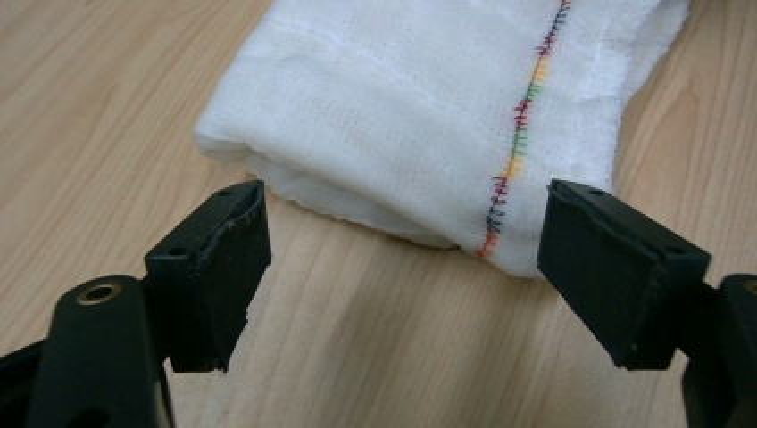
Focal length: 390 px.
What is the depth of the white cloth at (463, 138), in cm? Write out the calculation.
Real size: about 13.5 cm
Edge pixels: (197, 138), (615, 138)
Apparent size = 615 - 197 = 418 px
Depth = focal length * real size / apparent size = 390 * 13.5 / 418 = 12.6 cm
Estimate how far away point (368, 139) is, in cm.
11.7
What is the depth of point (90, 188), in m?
0.164
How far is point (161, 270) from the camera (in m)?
0.066
